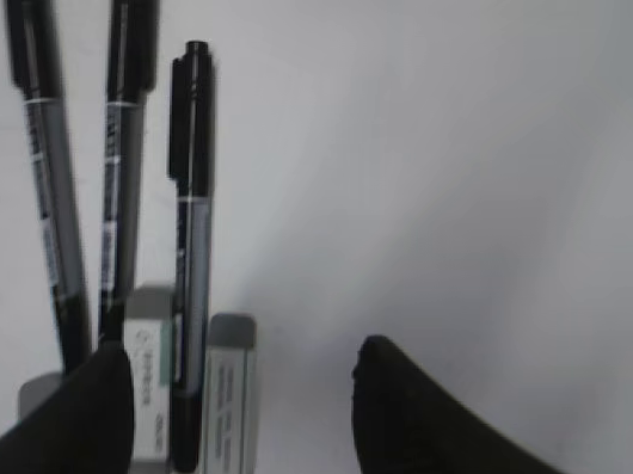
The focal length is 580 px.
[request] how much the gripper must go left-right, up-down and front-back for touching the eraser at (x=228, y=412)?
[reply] Left 0.5 centimeters / down 4.8 centimeters / forward 5.3 centimeters.
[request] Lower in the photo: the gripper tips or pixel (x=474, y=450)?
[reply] Pixel (x=474, y=450).
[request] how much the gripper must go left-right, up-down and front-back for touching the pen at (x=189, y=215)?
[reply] Left 1.8 centimeters / up 0.9 centimeters / forward 8.2 centimeters.
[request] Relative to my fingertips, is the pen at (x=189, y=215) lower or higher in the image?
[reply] Higher.
